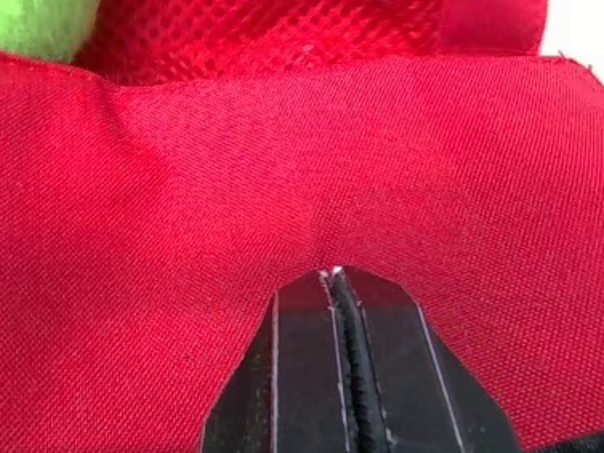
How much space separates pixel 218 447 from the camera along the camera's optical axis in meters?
0.062

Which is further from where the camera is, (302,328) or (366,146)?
(366,146)

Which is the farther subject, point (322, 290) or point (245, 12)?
point (245, 12)

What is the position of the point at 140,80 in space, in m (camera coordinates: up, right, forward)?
(0.032, -0.035, 0.137)

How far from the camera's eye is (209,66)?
13.7cm

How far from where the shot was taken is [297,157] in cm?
11.5

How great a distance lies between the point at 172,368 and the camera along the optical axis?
91mm

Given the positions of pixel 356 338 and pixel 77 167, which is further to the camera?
pixel 77 167

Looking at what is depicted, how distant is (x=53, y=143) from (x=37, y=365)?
0.132 ft

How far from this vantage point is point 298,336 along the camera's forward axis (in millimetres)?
71

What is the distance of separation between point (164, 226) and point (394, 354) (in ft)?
0.167

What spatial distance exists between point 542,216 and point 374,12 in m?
0.059

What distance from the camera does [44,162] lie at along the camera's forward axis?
0.343ft

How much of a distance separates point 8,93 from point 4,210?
0.023m

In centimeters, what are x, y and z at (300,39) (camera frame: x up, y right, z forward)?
(4.1, 0.0, 13.9)

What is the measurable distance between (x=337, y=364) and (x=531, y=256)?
0.055 m

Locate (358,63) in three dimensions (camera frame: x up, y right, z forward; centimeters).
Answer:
(3.4, 1.1, 13.1)

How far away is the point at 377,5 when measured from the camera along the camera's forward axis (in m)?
0.140

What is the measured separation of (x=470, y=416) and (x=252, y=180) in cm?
6.1

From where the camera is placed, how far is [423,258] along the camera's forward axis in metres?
0.106

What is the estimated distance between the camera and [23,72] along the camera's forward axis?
4.39 inches
